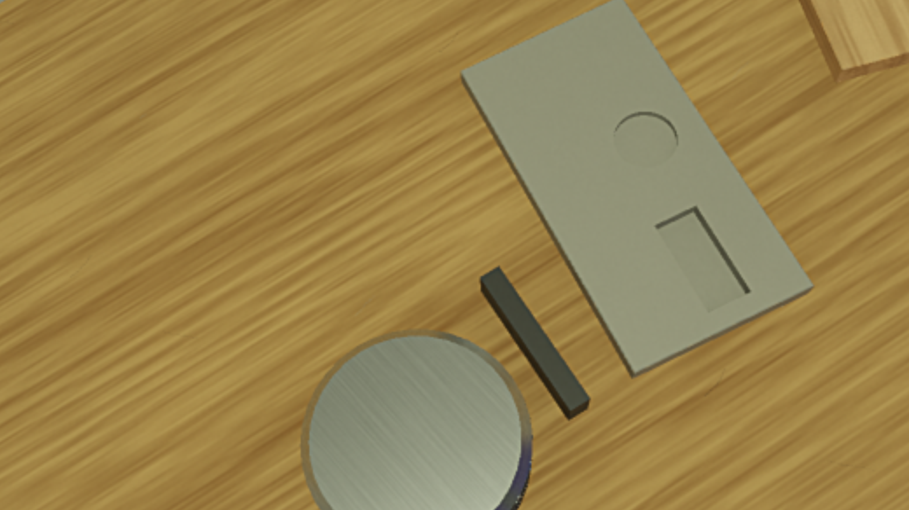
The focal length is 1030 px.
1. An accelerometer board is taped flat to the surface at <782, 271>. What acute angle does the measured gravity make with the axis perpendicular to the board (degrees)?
0
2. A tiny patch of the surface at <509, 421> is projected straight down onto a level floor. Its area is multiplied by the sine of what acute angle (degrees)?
89
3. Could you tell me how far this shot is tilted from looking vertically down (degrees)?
22
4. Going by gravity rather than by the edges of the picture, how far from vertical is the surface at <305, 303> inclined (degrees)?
90
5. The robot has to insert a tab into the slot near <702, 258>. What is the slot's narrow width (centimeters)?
1.9
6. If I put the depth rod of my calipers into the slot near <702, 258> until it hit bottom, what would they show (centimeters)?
0.7
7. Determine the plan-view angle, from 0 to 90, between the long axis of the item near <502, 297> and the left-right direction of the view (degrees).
58
